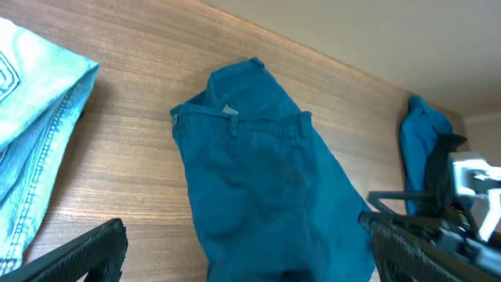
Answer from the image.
The jeans at (48, 75) is the target. Which way does the navy cloth at (277, 203) have to move in the image to reach it, right or left? -> Left
In this wrist-camera image, is the navy cloth at (277, 203) closer to the camera than the jeans at (48, 75) or farther from it? -> Farther
Relative to where the jeans at (48, 75) is in the frame, is the navy cloth at (277, 203) up or down? -> Down
